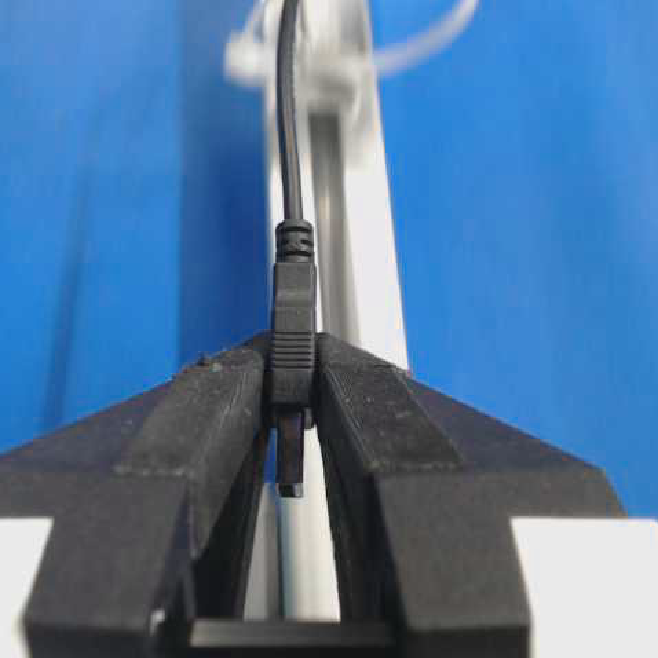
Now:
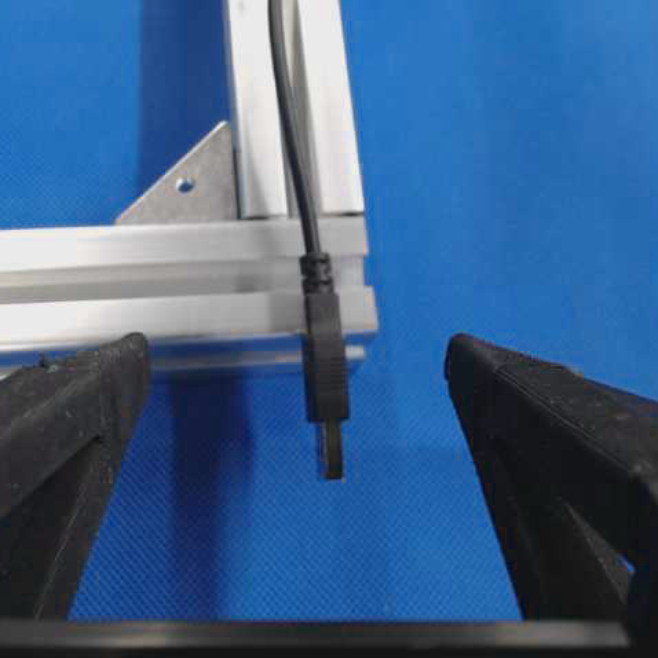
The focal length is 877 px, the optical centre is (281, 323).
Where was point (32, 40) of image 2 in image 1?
[51, 358]
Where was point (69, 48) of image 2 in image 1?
[94, 370]
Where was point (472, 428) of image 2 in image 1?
on the gripper
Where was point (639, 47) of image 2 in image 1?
out of view
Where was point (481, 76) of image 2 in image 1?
[579, 408]
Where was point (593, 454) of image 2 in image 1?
on the gripper
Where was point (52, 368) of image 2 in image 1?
on the gripper
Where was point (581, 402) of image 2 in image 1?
on the gripper
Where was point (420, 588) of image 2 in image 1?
out of view
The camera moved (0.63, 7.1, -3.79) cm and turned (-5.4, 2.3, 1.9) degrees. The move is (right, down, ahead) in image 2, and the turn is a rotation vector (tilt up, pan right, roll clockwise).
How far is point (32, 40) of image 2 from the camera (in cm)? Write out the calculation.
Match in image 1: (51, 358)
Lens distortion: small
Corrected for the turn = (51, 358) rotated by (5.4, -2.3, -1.9) degrees = (13, 284)
Disparity in y = 284 − 40 = 244 px
Pixels from centre = 284 − 323 = -39 px
Depth = (focal length × move down − pixels from centre × move ahead) ÷ disparity = (877 × 7.1 − (-39) × (-3.79)) ÷ 244 = (6226.7 − 147.81) ÷ 244 = 6078.89 ÷ 244 = 24.9 cm
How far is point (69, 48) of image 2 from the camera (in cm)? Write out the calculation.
Match in image 1: (94, 370)
Lens distortion: small
Corrected for the turn = (94, 370) rotated by (5.4, -2.3, -1.9) degrees = (57, 294)
Disparity in y = 294 − 48 = 246 px
Pixels from centre = 294 − 323 = -29 px
Depth = (focal length × move down − pixels from centre × move ahead) ÷ disparity = (877 × 7.1 − (-29) × (-3.79)) ÷ 246 = (6226.7 − 109.91) ÷ 246 = 6116.79 ÷ 246 = 24.9 cm
